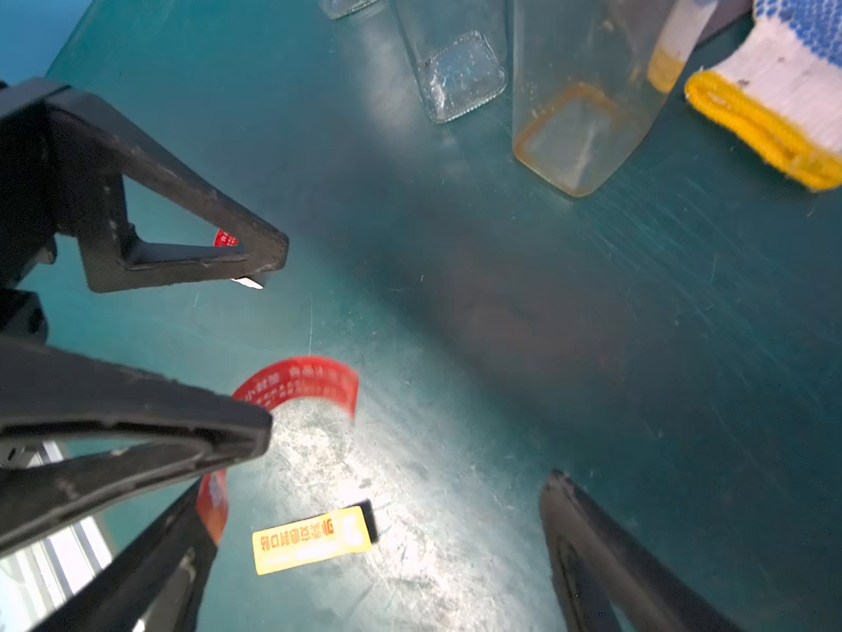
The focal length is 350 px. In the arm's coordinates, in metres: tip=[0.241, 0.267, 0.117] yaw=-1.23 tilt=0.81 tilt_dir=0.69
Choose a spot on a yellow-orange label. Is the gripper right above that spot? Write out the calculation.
Yellow-orange label: at (310, 541)
Spot straight below the gripper: (441, 452)
Error right in the picture ~ -0.078 m
Error up in the picture ~ -0.048 m
Picture right, in the arm's axes = (cos(yaw), sin(yaw)) = (cos(-1.23), sin(-1.23)) = (0.334, -0.942)
Picture up, in the arm's axes = (-sin(yaw), cos(yaw)) = (0.942, 0.334)
Move = error right * picture right + error up * picture up = -0.078 * (0.334, -0.942) + (-0.048) * (0.942, 0.334) = (-0.071, 0.057) m
New position = tip + move = (0.241, 0.267) + (-0.071, 0.057) = (0.170, 0.324) m
Distance to move = sqrt((-0.071)**2 + 0.057**2) = 0.091 m
Lined up (within 0.02 m)? 0.091 >= 0.02, so no
